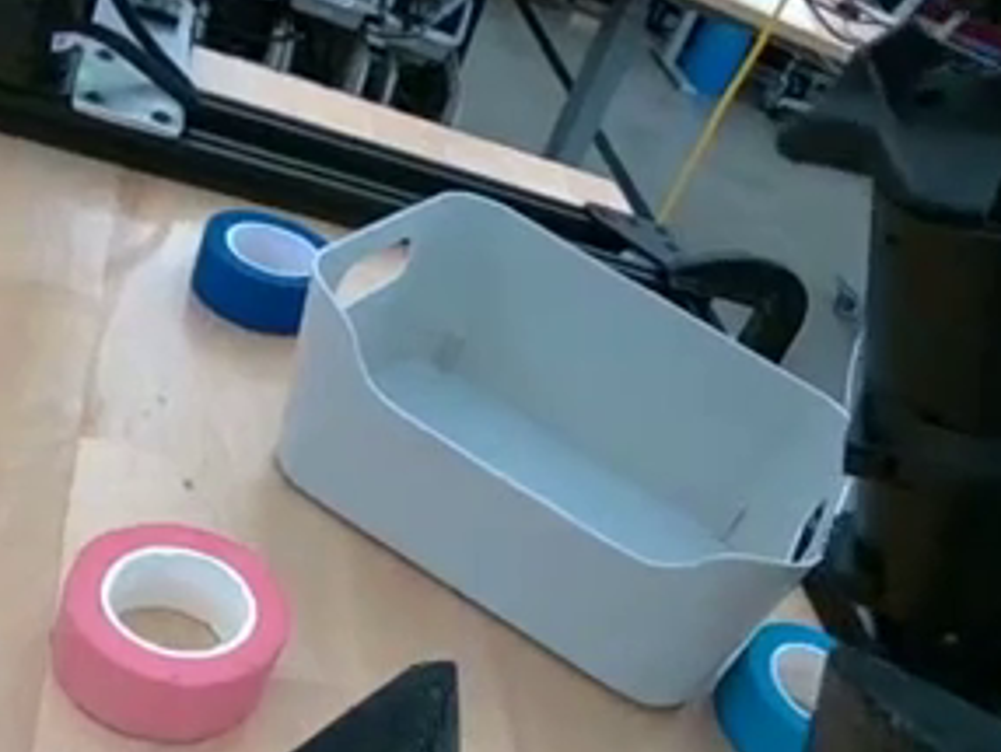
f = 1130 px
- To get the pink tape roll located at (166, 694) out of the picture by the shortest sideways route, do I slide it right or left?
= left
- With a depth crop keeping only points closer than some threshold, which of the pink tape roll located at (166, 694) or the blue tape roll located at (260, 250) could be kept while the other is removed?
= the pink tape roll
